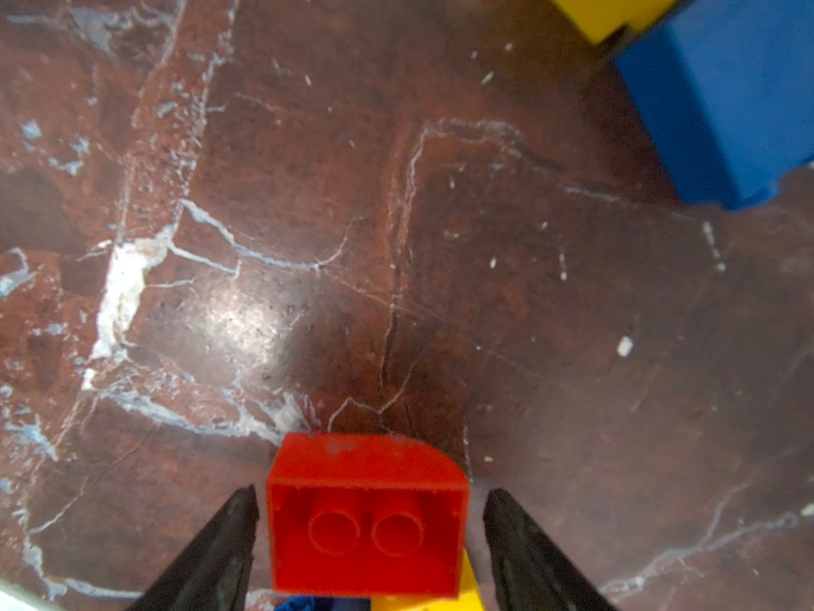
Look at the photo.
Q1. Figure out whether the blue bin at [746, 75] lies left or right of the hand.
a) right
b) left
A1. a)

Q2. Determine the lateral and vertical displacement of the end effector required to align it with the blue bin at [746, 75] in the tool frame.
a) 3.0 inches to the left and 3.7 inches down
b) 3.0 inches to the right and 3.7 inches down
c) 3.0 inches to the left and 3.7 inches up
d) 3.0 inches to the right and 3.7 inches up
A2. d)

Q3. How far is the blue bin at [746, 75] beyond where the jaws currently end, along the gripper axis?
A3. 0.7 inches

